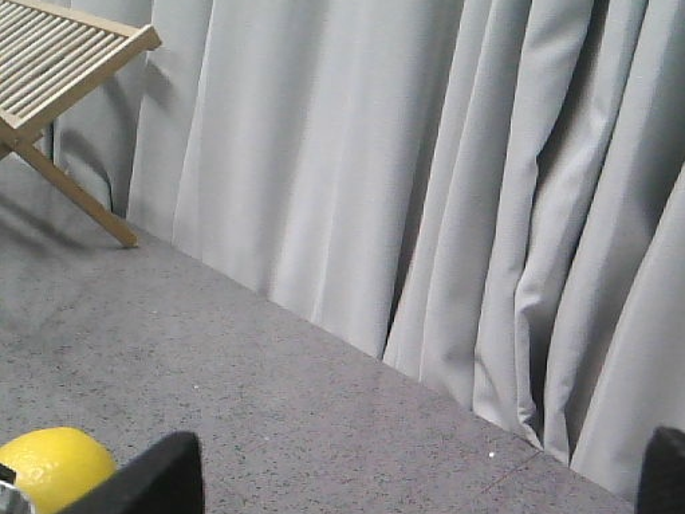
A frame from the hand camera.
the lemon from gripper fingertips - 29 centimeters.
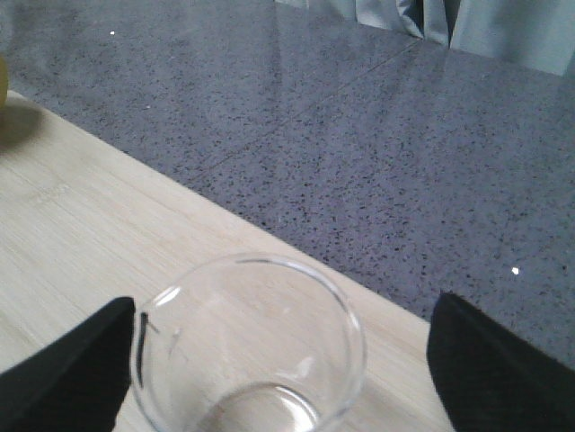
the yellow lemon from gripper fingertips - 24 centimeters.
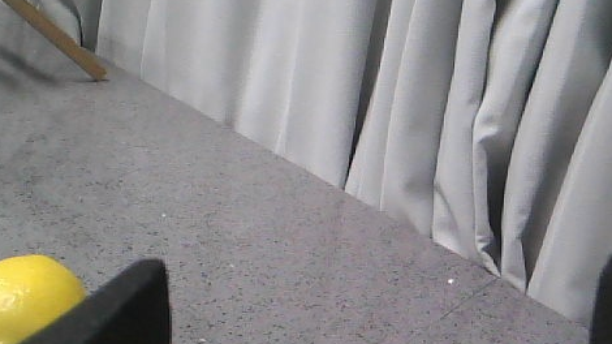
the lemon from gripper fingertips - 29 centimeters.
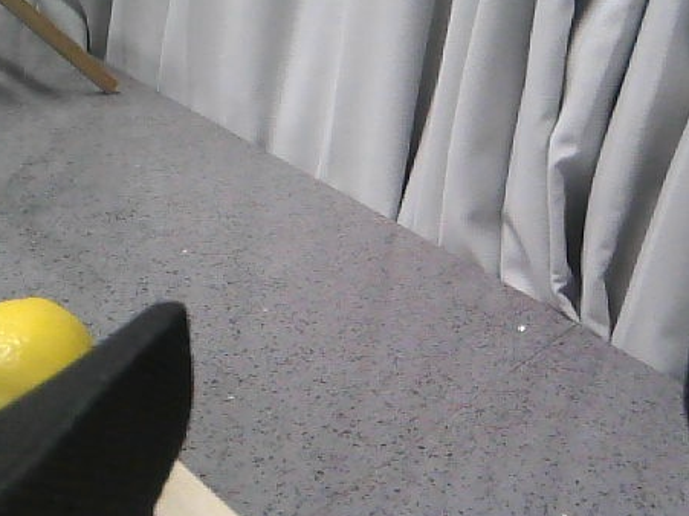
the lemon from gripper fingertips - 29 centimeters.
